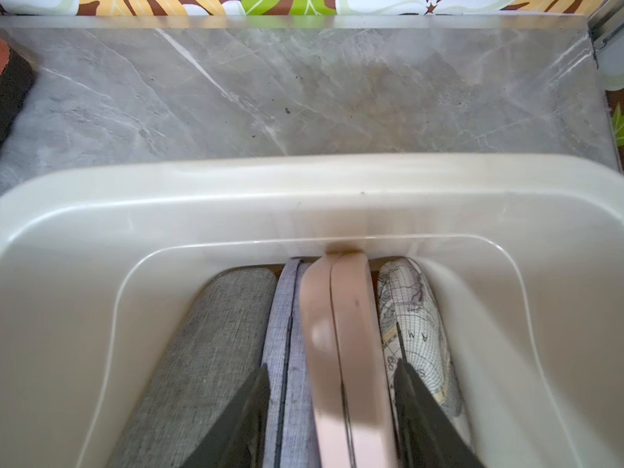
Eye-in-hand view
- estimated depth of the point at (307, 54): 0.293 metres
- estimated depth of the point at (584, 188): 0.080 metres
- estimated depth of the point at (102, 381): 0.117 metres
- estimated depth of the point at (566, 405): 0.104 metres
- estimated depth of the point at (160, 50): 0.295 metres
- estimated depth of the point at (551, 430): 0.110 metres
